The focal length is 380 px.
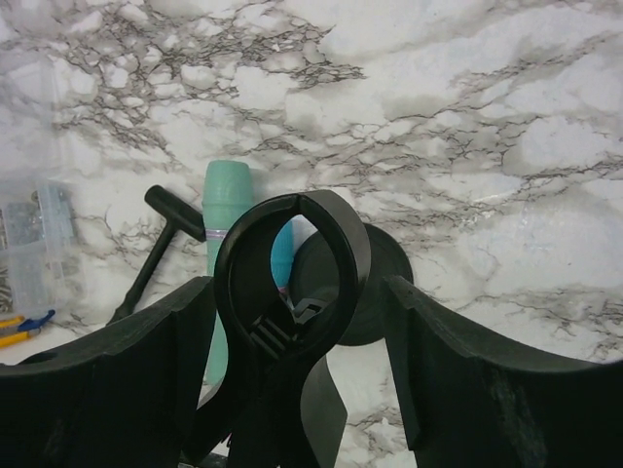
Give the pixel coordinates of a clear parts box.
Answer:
[34,244]

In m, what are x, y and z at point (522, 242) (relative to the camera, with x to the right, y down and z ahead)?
(0.174, 0.005, 0.317)

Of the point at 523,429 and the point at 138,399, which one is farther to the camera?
the point at 138,399

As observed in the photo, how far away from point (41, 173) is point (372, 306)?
1.253 ft

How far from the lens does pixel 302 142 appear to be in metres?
0.355

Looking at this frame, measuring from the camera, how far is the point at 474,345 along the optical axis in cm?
8.0

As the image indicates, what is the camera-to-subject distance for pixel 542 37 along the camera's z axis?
0.314 m

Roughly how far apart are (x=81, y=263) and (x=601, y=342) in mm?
494

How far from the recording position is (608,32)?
305mm

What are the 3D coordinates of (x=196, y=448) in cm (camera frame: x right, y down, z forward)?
(-3.8, 6.9, 12.3)

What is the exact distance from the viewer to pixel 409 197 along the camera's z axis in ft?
1.102

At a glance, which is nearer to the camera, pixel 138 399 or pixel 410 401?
pixel 138 399

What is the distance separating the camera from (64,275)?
39.7 centimetres

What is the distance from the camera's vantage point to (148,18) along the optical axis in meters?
0.388

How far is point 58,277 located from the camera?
39.4cm

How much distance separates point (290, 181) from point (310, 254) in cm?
7.2

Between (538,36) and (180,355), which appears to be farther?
(538,36)

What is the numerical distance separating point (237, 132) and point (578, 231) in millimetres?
312
